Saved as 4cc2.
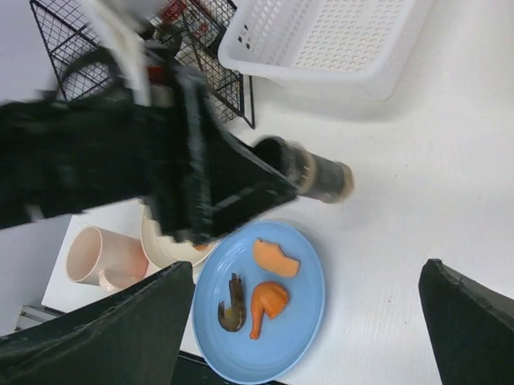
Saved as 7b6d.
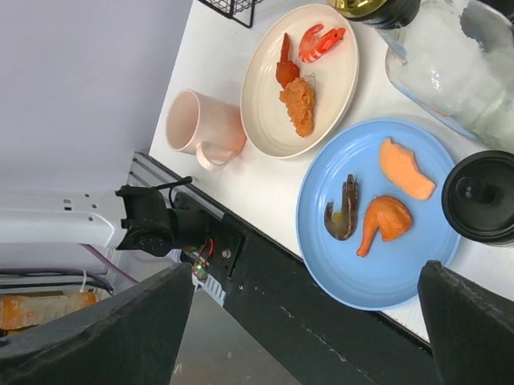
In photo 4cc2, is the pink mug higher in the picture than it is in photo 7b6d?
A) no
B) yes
A
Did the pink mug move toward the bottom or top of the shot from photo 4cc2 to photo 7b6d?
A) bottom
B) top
B
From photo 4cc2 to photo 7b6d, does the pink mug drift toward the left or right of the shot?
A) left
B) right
B
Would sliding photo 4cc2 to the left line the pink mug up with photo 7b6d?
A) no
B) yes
A
